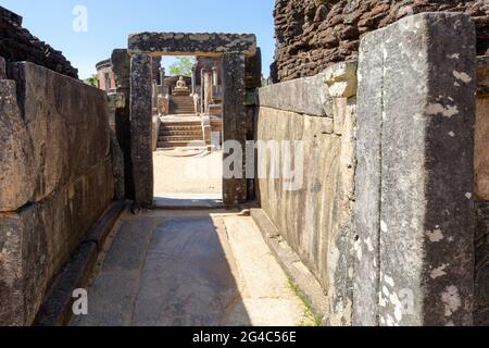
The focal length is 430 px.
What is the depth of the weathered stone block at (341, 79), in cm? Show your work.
Edges: (340, 62), (340, 97)
True size ≈ 18.6 cm
Size in pixels = 97 - 62 = 35 px
Distance = focal length × true size / size in pixels = 430 × 18.6 / 35 = 228.5 cm
